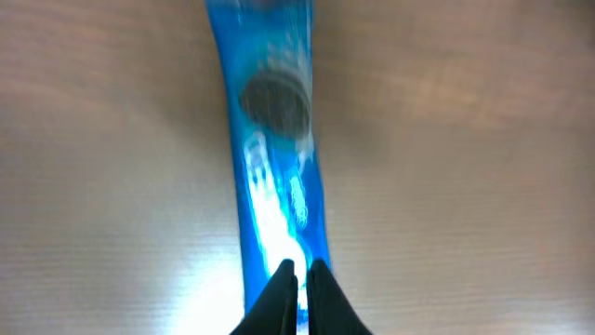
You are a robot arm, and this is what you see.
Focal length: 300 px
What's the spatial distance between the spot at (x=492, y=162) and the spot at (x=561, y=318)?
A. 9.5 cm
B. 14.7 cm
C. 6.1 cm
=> B
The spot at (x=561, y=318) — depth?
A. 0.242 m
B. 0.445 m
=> A
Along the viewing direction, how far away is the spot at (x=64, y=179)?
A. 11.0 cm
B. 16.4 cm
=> B
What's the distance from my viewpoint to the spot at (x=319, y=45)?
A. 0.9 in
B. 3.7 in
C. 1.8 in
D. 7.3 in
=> D
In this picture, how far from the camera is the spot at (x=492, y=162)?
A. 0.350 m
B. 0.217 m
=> B
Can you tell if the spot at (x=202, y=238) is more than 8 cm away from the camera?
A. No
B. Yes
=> B
